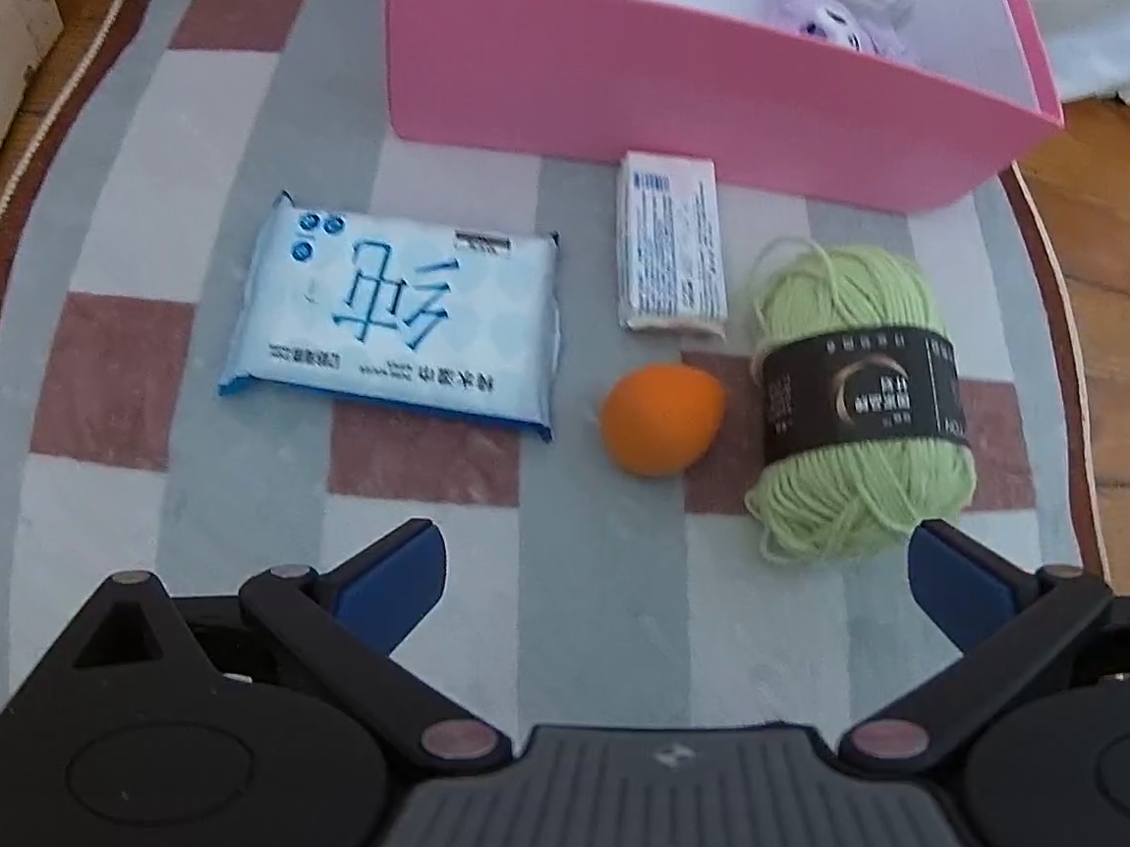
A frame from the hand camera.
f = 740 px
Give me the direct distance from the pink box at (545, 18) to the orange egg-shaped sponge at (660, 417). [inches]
5.7 inches
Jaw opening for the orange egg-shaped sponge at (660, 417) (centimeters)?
4.5 centimeters
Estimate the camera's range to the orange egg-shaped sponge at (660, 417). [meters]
0.254 meters
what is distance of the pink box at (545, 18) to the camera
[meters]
0.231 meters
